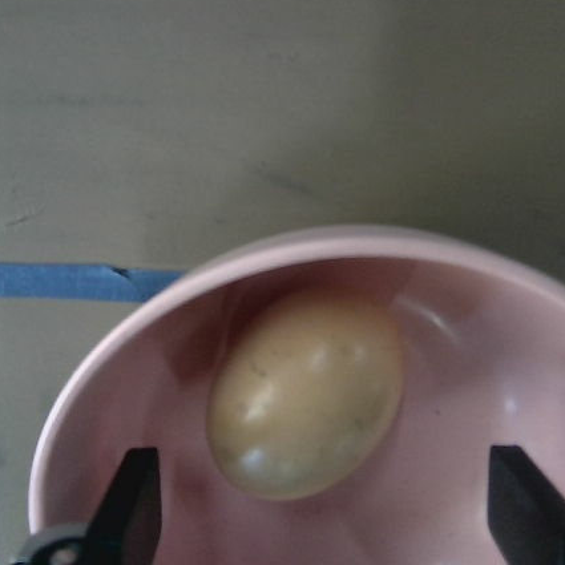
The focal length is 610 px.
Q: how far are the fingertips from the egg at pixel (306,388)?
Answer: I estimate 1.4 in.
